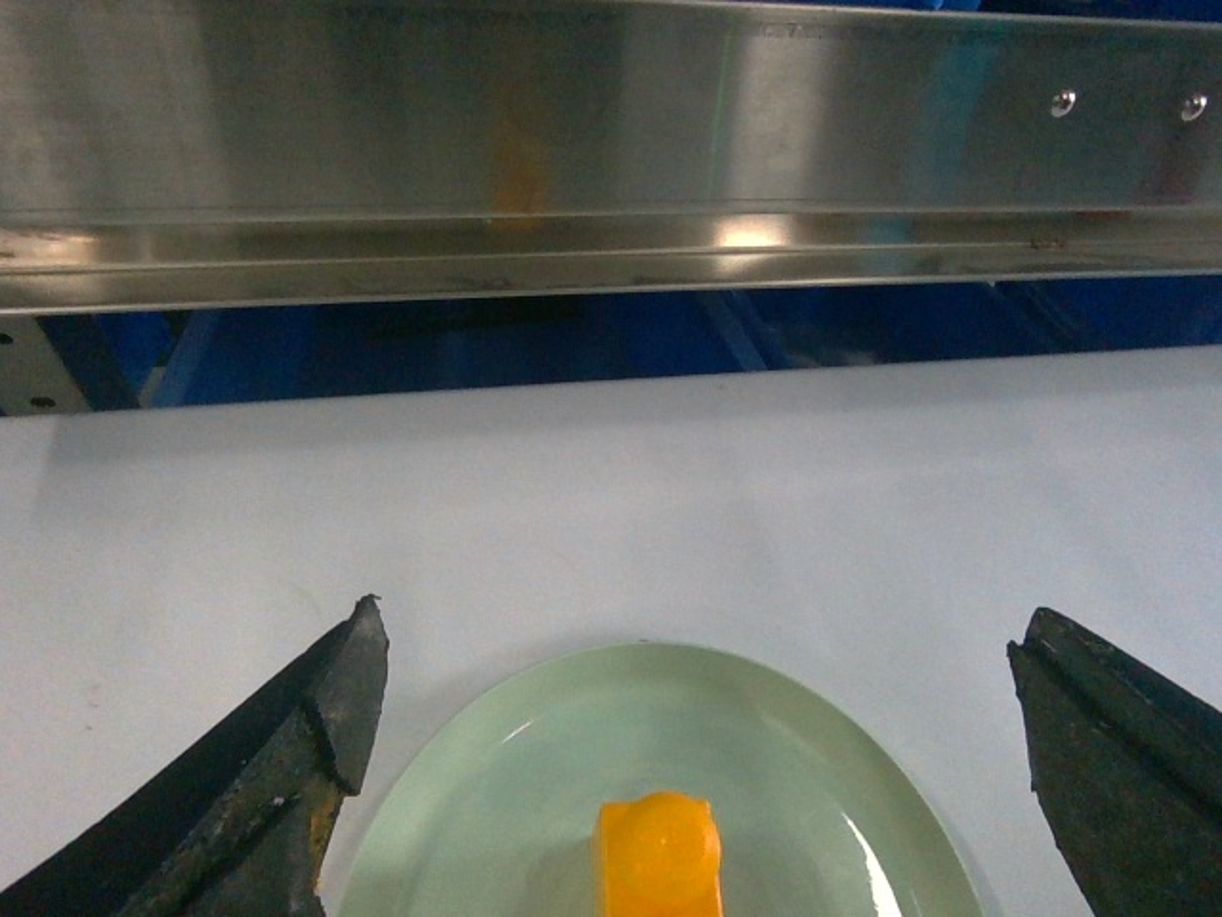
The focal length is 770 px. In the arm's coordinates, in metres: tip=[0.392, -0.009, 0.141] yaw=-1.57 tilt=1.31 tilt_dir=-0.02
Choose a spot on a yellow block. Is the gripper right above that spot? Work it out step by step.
Yellow block: pixel (659, 856)
Spot straight below the gripper: below the picture
Error right in the picture ≈ 0.007 m
Error up in the picture ≈ 0.011 m
Picture right, in the arm's axes = (cos(yaw), sin(yaw)) = (cos(-1.57), sin(-1.57)) = (0.001, -1.000)
Picture up, in the arm's axes = (-sin(yaw), cos(yaw)) = (1.000, 0.001)
Move = error right · picture right + error up · picture up = 0.007 · (0.001, -1.000) + 0.011 · (1.000, 0.001) = (0.011, -0.007) m
Target = tip + move = (0.392, -0.009) + (0.011, -0.007) = (0.403, -0.016) m
Length of the move = √(0.011² + (-0.007)²) = 0.013 m
Lined up (within 0.02 m)? 0.013 < 0.02, so yes
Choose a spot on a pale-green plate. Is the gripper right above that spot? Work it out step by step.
Pale-green plate: pixel (480, 767)
Spot straight below the gripper: below the picture
Error right in the picture ≈ -0.045 m
Error up in the picture ≈ 0.051 m
Picture right, in the arm's axes = (cos(yaw), sin(yaw)) = (cos(-1.57), sin(-1.57)) = (0.001, -1.000)
Picture up, in the arm's axes = (-sin(yaw), cos(yaw)) = (1.000, 0.001)
Move = error right · picture right + error up · picture up = -0.045 · (0.001, -1.000) + 0.051 · (1.000, 0.001) = (0.051, 0.045) m
Target = tip + move = (0.392, -0.009) + (0.051, 0.045) = (0.443, 0.036) m
Length of the move = √(0.051² + 0.045²) = 0.068 m
Lined up (within 0.02 m)? 0.068 ≥ 0.02, so no
